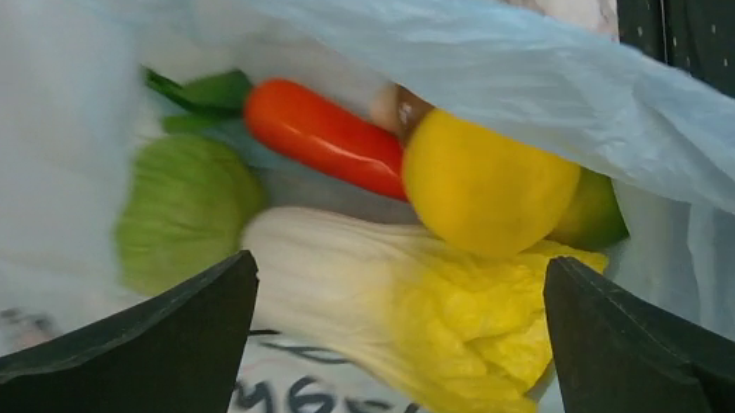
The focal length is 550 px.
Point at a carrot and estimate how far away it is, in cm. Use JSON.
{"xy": [325, 132], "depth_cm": 30.8}
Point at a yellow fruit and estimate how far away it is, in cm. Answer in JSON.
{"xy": [486, 188], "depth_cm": 22.5}
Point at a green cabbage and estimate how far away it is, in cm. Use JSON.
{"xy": [184, 210], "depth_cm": 29.3}
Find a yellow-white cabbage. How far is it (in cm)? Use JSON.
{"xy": [411, 322], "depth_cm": 26.4}
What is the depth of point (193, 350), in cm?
10.8
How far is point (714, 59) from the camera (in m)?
0.332
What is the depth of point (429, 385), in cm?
25.1
